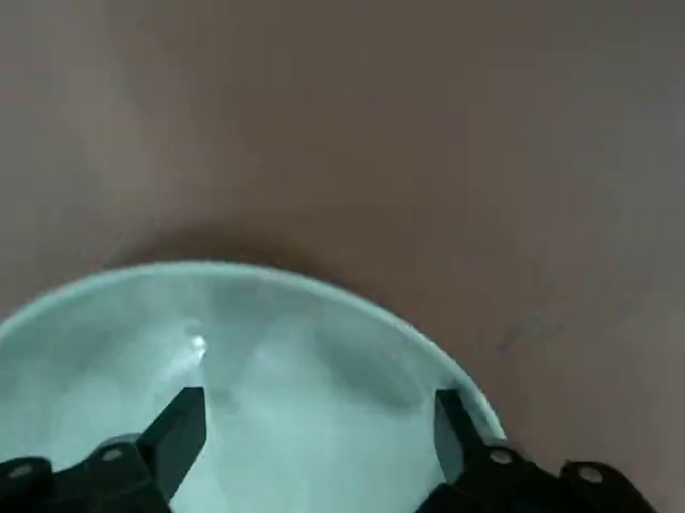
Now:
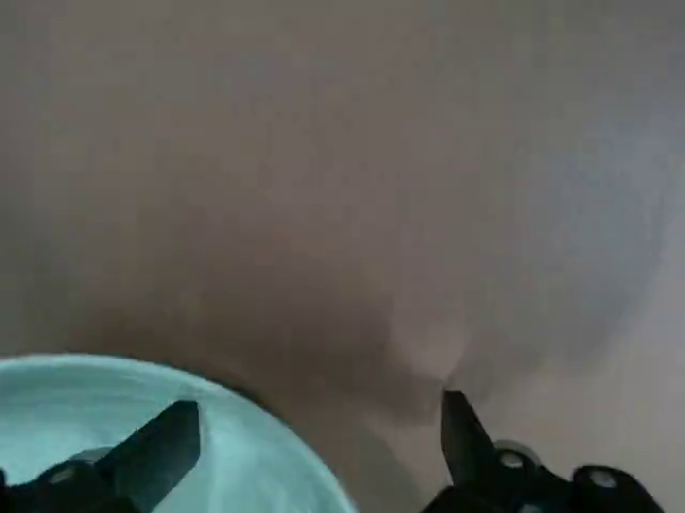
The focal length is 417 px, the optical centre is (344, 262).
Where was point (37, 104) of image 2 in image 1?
out of view
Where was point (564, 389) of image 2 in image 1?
out of view
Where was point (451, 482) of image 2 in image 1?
on the gripper
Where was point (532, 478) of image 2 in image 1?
on the gripper
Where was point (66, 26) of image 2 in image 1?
out of view
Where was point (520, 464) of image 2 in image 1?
on the gripper
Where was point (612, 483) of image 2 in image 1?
on the gripper
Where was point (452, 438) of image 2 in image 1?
on the gripper
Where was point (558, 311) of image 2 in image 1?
out of view
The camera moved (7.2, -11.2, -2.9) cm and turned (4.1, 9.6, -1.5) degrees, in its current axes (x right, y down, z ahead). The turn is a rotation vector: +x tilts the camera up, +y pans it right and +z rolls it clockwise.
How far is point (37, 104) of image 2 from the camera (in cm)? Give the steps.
In image 1: out of view, so can't triangulate
Estimated depth ≈ 10.9 cm
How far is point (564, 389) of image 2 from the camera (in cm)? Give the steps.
In image 1: out of view, so can't triangulate
Estimated depth ≈ 15.1 cm
